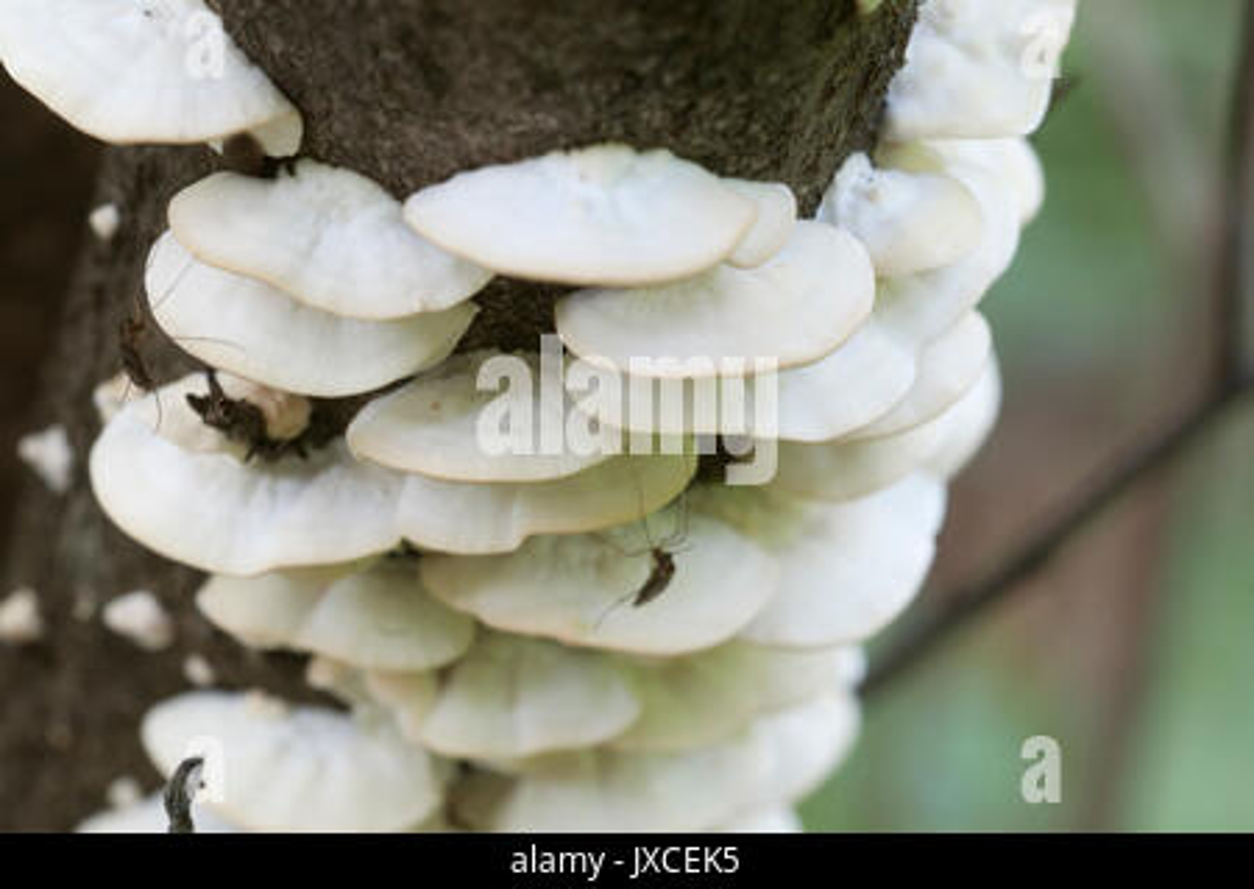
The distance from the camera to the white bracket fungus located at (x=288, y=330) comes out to 30.5 cm.
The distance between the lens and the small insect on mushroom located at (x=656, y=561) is 33.2 cm.
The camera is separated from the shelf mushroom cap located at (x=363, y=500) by 32.9 cm.
